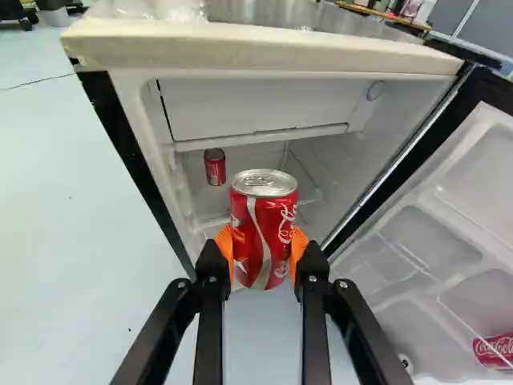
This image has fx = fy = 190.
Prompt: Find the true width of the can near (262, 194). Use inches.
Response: Best guess: 2.0 in.

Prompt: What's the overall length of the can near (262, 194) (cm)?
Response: 11.3 cm, roughly.

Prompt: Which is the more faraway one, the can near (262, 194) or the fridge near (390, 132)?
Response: the fridge

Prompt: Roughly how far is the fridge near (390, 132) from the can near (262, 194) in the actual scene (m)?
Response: roughly 0.345 m

